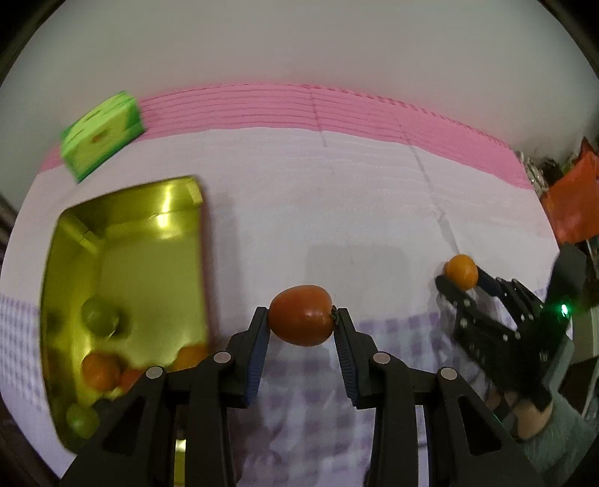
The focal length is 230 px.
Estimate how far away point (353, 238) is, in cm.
21.7
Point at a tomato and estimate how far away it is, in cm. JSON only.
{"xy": [300, 318], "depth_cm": 10.3}
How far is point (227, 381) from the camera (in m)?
0.07
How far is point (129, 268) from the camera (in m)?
0.17
